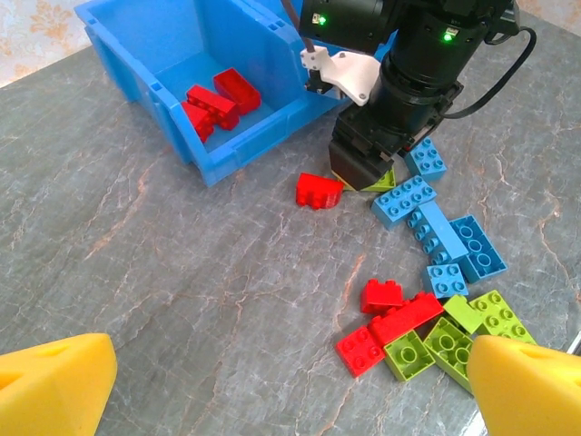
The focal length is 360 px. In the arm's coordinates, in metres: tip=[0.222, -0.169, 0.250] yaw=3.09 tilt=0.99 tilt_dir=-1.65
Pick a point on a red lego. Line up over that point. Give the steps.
Red lego: at (359, 351)
Where the gripper would land: (282, 404)
Offset right in the picture ≈ 0.066 m
Offset up in the picture ≈ 0.040 m
Picture right, in the arm's axes = (cos(yaw), sin(yaw)) = (cos(3.09), sin(3.09)) = (-0.999, 0.052)
Picture up, in the arm's axes = (-sin(yaw), cos(yaw)) = (-0.052, -0.999)
Move = offset right · picture right + offset up · picture up = 0.066 · (-0.999, 0.052) + 0.040 · (-0.052, -0.999) = (-0.068, -0.037) m
New position = tip + move = (0.222, -0.169) + (-0.068, -0.037) = (0.154, -0.206) m
Distance to move = √((-0.068)² + (-0.037)²) = 0.077 m
Lined up before moving (within 0.02 m)? 0.077 ≥ 0.02, so no
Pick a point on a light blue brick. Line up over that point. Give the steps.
Light blue brick: at (396, 203)
Where the gripper would land: (282, 404)
Offset right in the picture ≈ 0.119 m
Offset up in the picture ≈ 0.189 m
Picture right, in the arm's axes = (cos(yaw), sin(yaw)) = (cos(3.09), sin(3.09)) = (-0.999, 0.052)
Picture up, in the arm's axes = (-sin(yaw), cos(yaw)) = (-0.052, -0.999)
Move = offset right · picture right + offset up · picture up = 0.119 · (-0.999, 0.052) + 0.189 · (-0.052, -0.999) = (-0.129, -0.183) m
New position = tip + move = (0.222, -0.169) + (-0.129, -0.183) = (0.093, -0.352) m
Distance to move = √((-0.129)² + (-0.183)²) = 0.224 m
Lined up before moving (within 0.02 m)? 0.224 ≥ 0.02, so no
